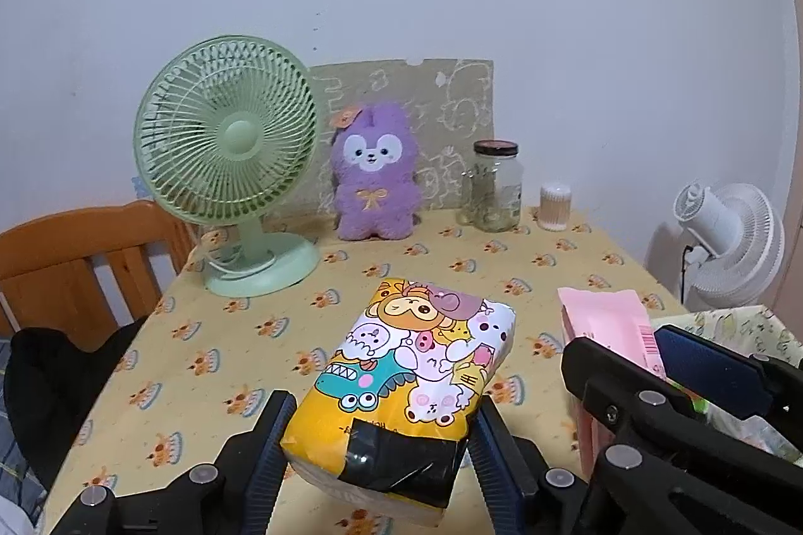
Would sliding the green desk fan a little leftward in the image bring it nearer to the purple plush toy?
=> No.
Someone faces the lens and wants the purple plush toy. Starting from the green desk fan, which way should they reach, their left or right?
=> Left.
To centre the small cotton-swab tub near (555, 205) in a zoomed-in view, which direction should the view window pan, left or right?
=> Right.
